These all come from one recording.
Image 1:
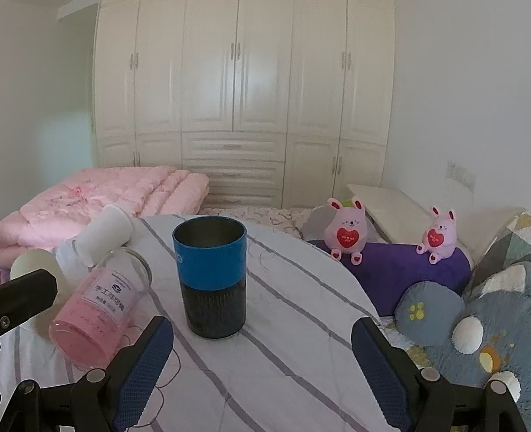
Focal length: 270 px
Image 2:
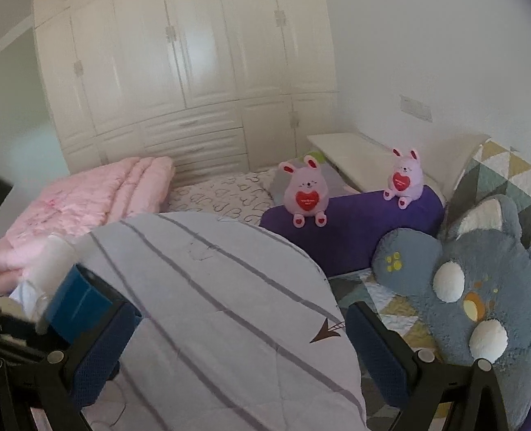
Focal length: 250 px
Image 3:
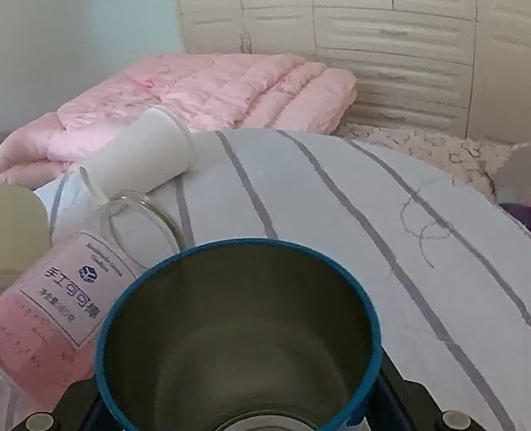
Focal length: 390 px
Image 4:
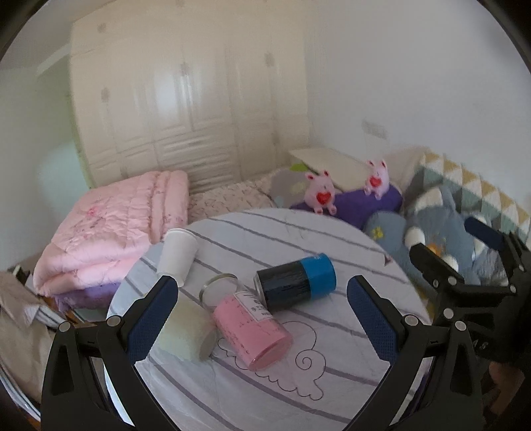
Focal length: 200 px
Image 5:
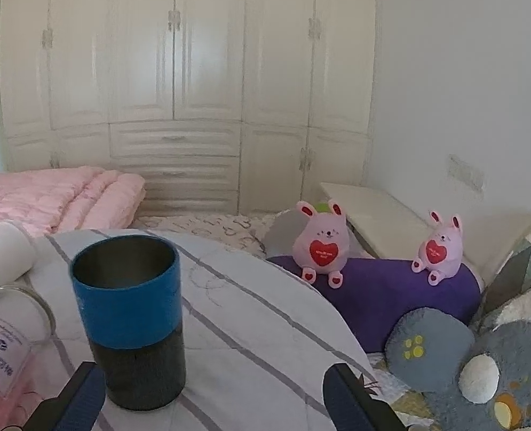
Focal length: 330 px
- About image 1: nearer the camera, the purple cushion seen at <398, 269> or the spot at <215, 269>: the spot at <215, 269>
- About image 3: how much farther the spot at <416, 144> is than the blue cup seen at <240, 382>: 121.2 cm
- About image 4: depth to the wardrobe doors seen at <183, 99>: 152.4 cm
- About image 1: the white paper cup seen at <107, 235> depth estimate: 35.1 cm
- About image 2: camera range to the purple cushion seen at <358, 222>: 62.1 cm
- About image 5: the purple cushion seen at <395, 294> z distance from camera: 65.4 cm
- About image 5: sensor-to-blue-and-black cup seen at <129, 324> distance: 15.5 cm
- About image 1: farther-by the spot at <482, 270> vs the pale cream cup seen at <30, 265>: 38.4 cm
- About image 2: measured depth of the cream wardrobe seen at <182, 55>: 147.9 cm
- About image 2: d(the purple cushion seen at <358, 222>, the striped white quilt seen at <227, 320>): 48.1 cm
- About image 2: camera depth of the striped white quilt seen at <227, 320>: 23.8 cm
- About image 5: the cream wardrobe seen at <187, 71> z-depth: 174.2 cm
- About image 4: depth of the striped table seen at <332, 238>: 39.9 cm
